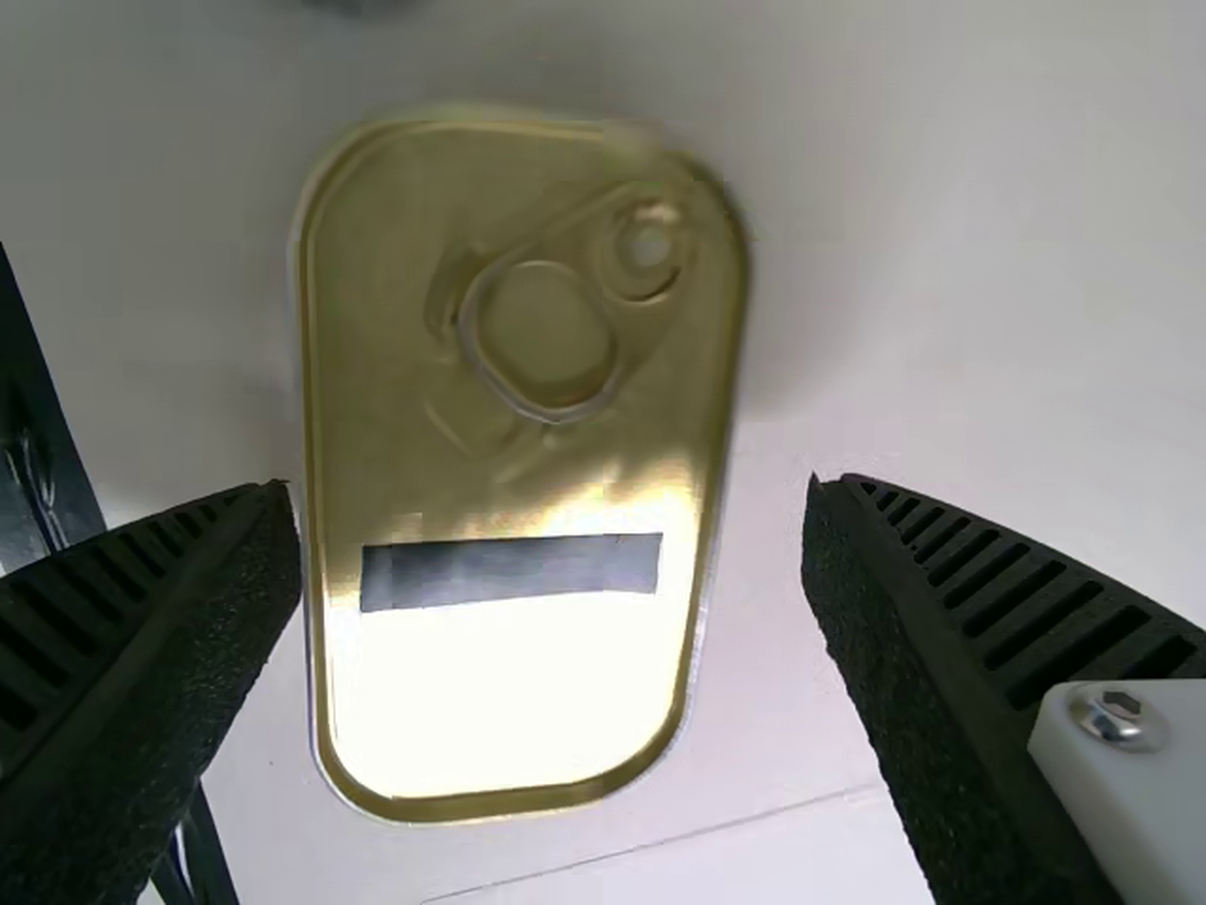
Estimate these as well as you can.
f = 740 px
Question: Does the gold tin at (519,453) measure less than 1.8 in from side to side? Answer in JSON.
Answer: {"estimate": false}

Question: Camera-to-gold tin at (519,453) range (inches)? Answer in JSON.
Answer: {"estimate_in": 5.1}

